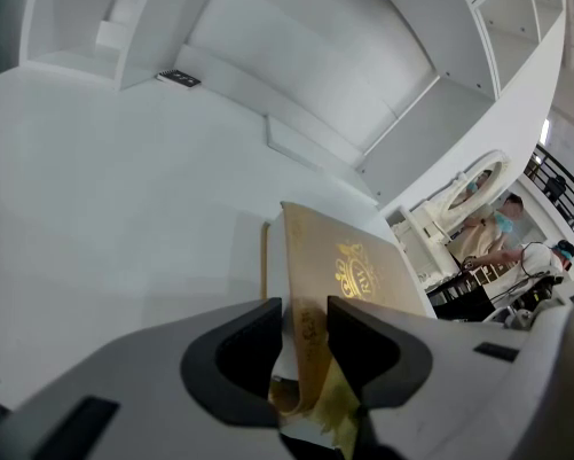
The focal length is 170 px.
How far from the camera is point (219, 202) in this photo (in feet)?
0.58

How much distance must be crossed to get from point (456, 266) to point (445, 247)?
20.7 centimetres

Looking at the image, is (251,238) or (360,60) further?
(360,60)

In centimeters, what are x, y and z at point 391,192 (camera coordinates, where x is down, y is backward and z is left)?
(-11.8, -49.0, -33.4)

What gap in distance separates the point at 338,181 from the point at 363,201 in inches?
4.39

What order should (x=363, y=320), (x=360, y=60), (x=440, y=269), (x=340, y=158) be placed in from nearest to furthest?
(x=363, y=320)
(x=360, y=60)
(x=340, y=158)
(x=440, y=269)

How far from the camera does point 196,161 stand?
0.19 m

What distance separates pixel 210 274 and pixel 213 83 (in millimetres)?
486

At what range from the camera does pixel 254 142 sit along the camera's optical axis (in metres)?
0.30

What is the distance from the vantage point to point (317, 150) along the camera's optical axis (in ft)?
1.56

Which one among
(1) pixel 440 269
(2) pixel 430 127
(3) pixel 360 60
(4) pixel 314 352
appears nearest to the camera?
(4) pixel 314 352

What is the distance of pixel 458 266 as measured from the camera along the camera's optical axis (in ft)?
3.52

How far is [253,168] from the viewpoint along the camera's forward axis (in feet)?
0.83

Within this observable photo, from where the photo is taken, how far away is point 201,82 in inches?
13.12

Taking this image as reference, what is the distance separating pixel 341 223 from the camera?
0.20m

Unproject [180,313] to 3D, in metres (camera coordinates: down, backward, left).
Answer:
(0.057, -0.103, 0.072)

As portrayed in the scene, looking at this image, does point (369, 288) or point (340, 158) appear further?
point (340, 158)

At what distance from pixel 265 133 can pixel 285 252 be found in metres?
0.33

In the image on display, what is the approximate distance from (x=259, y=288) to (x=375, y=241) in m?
0.16

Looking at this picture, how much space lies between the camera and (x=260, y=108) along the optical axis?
42.4 cm

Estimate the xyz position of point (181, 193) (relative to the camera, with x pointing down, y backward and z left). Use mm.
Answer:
(-35, -157, 105)

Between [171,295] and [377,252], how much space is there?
0.709ft

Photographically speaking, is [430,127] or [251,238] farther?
[430,127]
